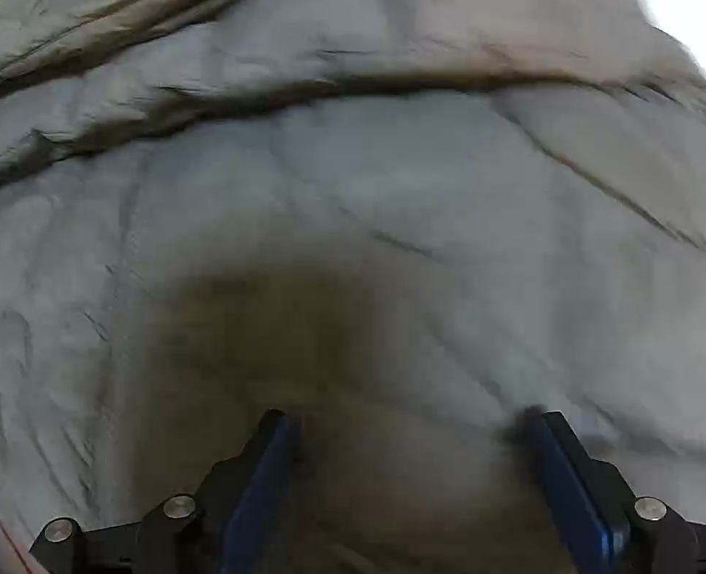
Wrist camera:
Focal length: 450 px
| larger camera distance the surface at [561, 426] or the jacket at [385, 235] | The jacket at [385, 235]. |
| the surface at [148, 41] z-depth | 15 centimeters. |
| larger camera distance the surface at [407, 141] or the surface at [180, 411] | The surface at [407, 141]. |
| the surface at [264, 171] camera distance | 15 centimeters. |
